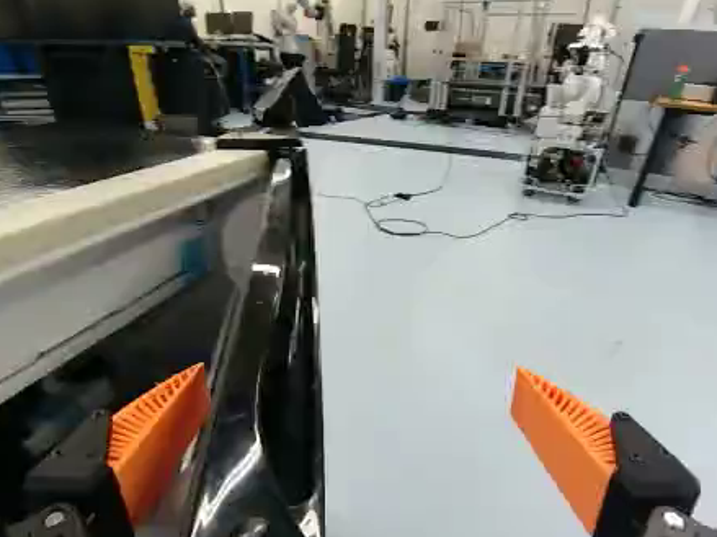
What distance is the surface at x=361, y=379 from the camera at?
1230 mm.

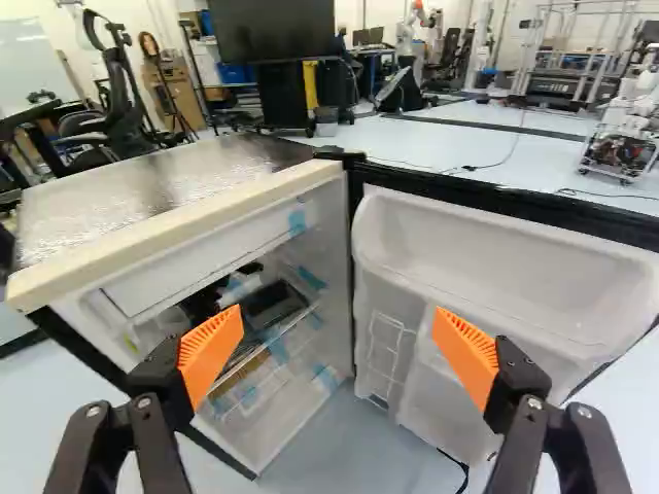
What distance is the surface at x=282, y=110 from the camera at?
3595 mm.

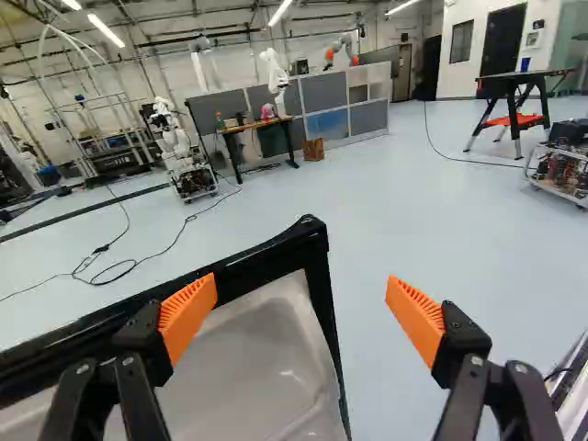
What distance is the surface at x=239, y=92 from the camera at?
3106 mm.

